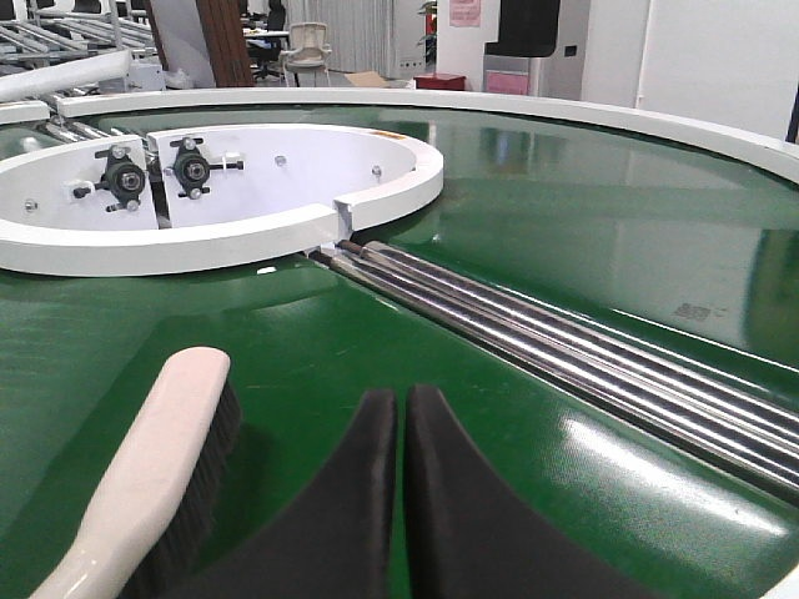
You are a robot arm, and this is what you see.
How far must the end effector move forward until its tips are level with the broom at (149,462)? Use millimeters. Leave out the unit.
126
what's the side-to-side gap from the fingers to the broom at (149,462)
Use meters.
0.109 left
